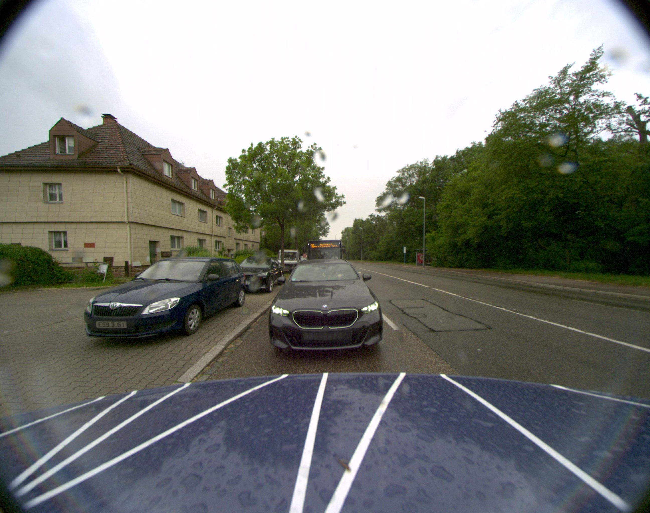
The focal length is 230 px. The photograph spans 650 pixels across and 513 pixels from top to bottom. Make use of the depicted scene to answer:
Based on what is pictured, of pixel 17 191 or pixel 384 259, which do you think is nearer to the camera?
pixel 17 191

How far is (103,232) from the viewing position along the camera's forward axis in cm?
1287

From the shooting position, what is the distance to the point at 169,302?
3.99 metres

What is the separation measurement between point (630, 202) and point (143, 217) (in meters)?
28.1

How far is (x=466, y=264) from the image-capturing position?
27880 millimetres

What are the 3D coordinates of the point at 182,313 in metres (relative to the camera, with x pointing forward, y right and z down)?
(4.02, -2.53, 0.96)

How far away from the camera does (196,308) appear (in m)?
4.45

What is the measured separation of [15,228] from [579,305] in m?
26.1

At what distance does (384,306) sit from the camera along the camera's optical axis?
290 inches

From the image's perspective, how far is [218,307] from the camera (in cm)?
534

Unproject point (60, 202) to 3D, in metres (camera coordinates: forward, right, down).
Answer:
(13.20, -15.38, -3.25)

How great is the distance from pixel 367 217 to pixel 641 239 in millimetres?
63216

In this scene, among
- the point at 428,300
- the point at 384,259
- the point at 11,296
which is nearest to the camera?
the point at 428,300

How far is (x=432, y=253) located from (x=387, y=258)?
2555cm

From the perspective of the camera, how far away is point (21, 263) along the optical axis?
10203 millimetres

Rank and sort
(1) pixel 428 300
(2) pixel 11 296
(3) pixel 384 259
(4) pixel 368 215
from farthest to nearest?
1. (4) pixel 368 215
2. (3) pixel 384 259
3. (2) pixel 11 296
4. (1) pixel 428 300

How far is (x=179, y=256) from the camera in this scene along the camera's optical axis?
1640 cm

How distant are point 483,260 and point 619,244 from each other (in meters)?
10.0

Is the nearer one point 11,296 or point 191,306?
point 191,306

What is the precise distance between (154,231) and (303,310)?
15.9 metres

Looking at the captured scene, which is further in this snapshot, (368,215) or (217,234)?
(368,215)

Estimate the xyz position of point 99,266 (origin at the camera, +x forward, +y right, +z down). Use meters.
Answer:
(12.90, -12.79, 0.41)

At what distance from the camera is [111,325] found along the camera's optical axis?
3.43m
